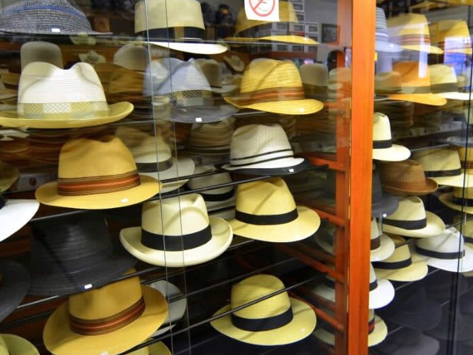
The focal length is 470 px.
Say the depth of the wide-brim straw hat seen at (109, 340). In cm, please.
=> 104.4 cm
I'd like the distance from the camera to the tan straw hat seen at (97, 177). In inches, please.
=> 39.8 in
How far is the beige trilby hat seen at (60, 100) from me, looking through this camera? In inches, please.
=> 37.9 in
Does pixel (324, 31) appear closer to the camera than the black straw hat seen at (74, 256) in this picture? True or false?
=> false
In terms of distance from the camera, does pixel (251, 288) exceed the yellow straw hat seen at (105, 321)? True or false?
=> true
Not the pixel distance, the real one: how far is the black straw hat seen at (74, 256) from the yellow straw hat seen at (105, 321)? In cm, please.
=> 16.8 cm
